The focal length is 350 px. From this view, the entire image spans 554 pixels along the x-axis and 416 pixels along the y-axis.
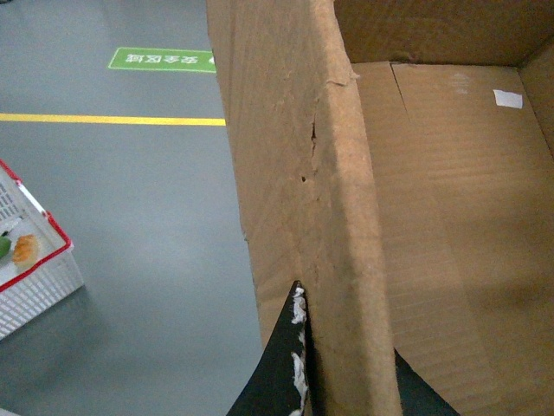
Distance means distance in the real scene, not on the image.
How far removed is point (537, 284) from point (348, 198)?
0.29 metres

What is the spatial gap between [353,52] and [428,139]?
0.10m

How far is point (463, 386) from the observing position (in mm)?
237

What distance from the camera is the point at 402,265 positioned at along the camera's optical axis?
25.4cm

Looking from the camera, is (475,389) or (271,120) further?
(475,389)

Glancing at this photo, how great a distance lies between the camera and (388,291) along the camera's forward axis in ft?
0.79

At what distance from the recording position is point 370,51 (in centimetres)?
29.4

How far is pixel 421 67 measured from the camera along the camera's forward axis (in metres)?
0.32

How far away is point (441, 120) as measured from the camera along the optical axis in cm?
30.4

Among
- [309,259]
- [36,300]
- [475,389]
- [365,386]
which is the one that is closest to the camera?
[365,386]

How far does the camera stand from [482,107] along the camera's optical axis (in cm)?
31.9

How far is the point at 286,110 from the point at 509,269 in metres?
0.26

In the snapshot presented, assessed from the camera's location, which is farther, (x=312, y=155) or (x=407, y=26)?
(x=407, y=26)

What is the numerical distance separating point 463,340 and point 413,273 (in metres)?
0.06

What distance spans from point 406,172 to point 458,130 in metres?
0.07

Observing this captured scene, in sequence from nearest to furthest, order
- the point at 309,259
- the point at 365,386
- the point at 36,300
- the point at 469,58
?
the point at 365,386, the point at 309,259, the point at 469,58, the point at 36,300

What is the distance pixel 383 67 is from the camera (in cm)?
30.8

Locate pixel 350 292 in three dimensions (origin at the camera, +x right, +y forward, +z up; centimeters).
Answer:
(1.1, 6.0, -1.3)

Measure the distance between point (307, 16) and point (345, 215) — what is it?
4.5 centimetres

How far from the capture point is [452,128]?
304 millimetres

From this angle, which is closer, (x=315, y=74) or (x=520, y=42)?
(x=315, y=74)

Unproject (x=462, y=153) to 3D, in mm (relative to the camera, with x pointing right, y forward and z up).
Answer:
(151, 299, 53)

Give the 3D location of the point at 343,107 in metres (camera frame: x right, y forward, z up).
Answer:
(0.011, 0.065, 0.020)
